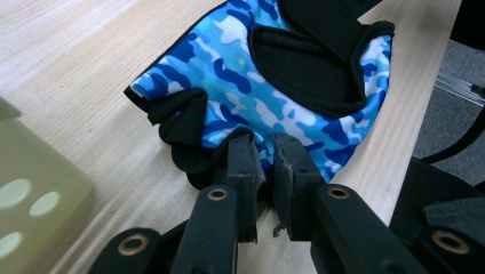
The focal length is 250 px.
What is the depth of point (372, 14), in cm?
18.1
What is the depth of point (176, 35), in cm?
15.4
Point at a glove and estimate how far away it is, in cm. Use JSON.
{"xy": [275, 69], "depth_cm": 9.8}
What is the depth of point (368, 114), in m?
0.091
